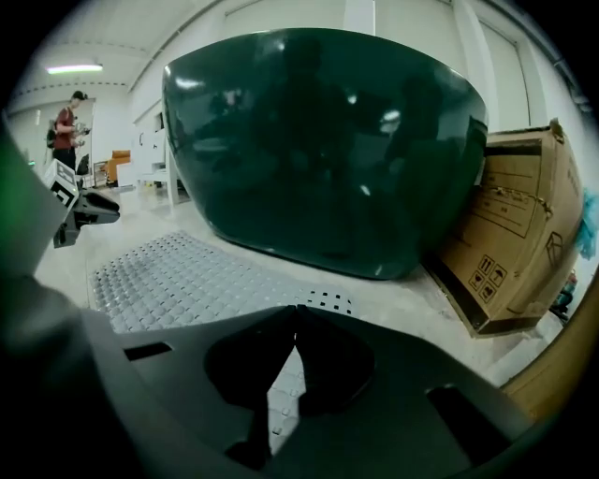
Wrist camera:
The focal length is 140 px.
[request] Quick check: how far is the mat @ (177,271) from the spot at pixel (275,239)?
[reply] Roughly 26.9 centimeters
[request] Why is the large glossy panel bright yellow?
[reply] The large glossy panel is actually dark green, not bright yellow.
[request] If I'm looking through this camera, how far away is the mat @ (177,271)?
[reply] Roughly 27.8 centimeters
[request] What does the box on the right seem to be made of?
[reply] It seems to be made of cardboard.
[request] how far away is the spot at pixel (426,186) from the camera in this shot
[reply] Roughly 22.3 centimeters
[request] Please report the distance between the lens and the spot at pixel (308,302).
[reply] Roughly 28.4 centimeters
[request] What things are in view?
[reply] Large glossy panel, box, perforated mat, person, gripper, ceiling light.
